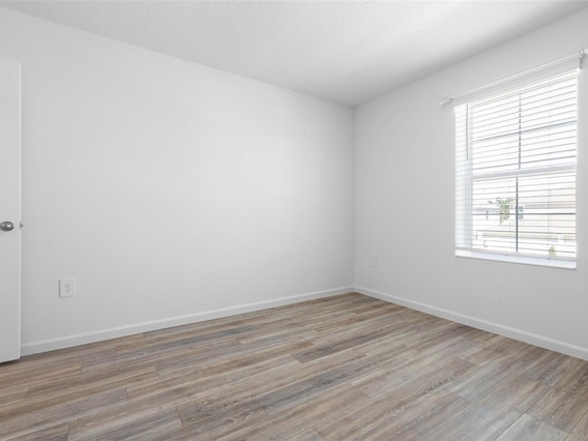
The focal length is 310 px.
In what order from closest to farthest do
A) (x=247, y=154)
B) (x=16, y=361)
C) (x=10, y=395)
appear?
(x=10, y=395) < (x=16, y=361) < (x=247, y=154)

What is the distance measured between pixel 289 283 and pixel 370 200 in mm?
1427

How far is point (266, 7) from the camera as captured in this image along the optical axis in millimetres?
2195

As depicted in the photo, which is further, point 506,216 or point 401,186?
point 401,186

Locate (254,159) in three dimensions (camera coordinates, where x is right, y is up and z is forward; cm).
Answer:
(-42, 64, 334)

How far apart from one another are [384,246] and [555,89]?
82.7 inches

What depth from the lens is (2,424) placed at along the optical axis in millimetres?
1537

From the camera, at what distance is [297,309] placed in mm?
3412

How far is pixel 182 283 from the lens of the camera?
2937 mm

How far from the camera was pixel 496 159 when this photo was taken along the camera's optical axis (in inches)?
107

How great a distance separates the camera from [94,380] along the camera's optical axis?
1.94 m

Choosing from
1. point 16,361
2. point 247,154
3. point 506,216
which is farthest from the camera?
point 247,154

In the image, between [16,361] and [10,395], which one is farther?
[16,361]

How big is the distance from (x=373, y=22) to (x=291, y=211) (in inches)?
78.6

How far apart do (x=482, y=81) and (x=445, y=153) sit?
0.68m

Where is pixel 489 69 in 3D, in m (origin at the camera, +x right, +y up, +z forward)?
(1.69, 1.30, 2.68)

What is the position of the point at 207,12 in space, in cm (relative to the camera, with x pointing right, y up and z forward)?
(-62, 148, 226)

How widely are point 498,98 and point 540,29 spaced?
1.74 feet

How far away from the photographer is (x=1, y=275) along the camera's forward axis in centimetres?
213

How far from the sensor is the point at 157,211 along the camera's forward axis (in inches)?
111

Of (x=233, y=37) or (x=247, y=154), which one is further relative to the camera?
(x=247, y=154)

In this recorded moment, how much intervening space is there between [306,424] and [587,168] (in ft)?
8.06

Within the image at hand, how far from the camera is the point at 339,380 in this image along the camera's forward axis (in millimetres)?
1904
